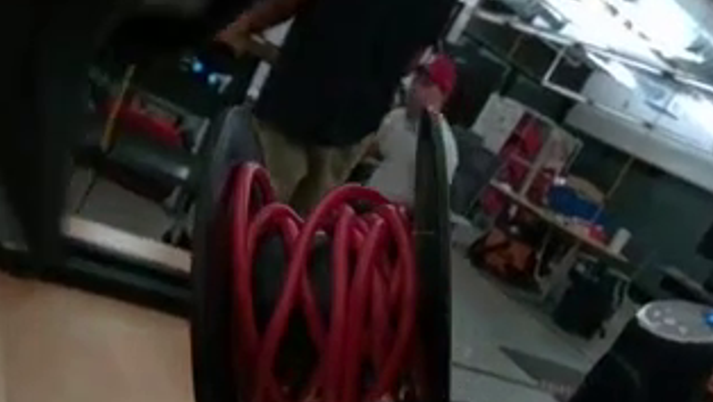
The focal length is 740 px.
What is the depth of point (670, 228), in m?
5.072
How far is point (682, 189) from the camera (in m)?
5.043
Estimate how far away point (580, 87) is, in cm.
523.2
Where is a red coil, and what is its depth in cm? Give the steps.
Pixel: (364, 339)
Opposite edges: (235, 294), (416, 294)
Apparent size = 416 - 235 = 181 px
Real size ≈ 2.8 cm
Depth = focal length · real size / apparent size = 740 · 2.8 / 181 = 11.4 cm
